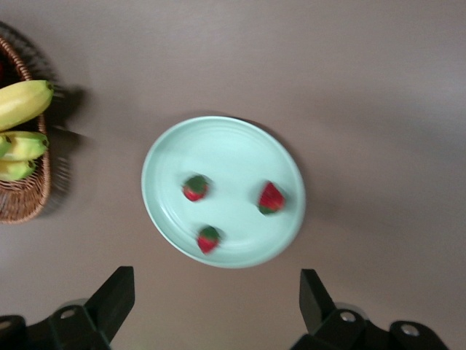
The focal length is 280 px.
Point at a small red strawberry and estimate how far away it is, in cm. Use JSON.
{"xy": [207, 237], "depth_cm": 36.7}
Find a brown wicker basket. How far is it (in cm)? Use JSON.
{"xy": [23, 197], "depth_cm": 42.0}
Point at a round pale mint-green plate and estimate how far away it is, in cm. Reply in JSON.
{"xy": [227, 149], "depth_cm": 34.2}
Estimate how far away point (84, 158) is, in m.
0.389
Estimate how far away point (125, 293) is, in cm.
13.8
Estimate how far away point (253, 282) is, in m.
0.412
